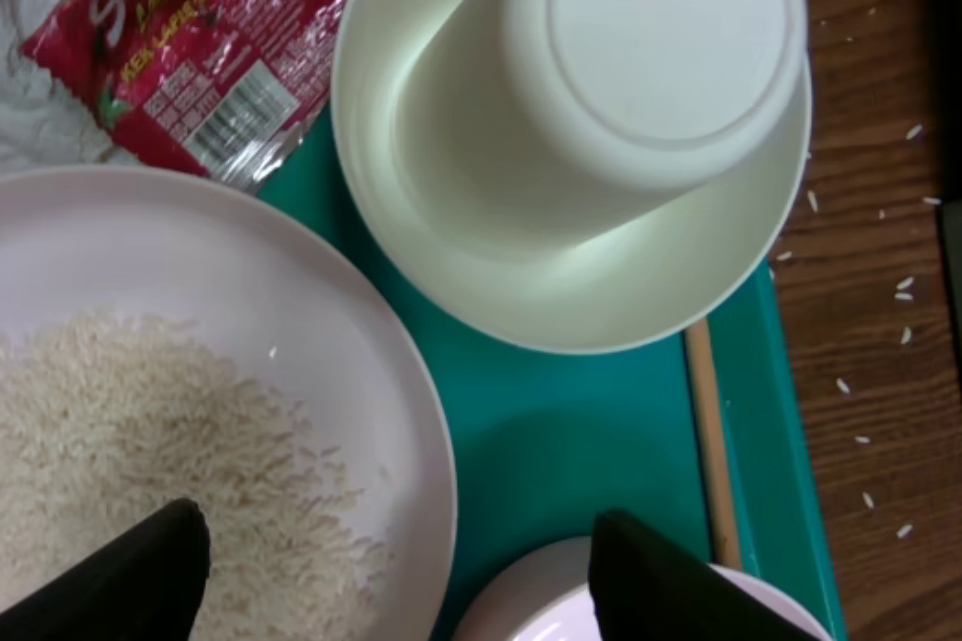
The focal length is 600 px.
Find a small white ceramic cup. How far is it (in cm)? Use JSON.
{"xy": [593, 96], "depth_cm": 10.2}
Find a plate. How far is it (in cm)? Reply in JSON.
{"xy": [43, 245], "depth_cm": 16.9}
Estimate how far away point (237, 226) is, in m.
0.168
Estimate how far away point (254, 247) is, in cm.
17.2
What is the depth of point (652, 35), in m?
0.103
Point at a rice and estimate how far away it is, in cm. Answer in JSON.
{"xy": [89, 421], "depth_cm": 16.9}
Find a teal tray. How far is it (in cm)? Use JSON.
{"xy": [573, 432], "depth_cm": 19.6}
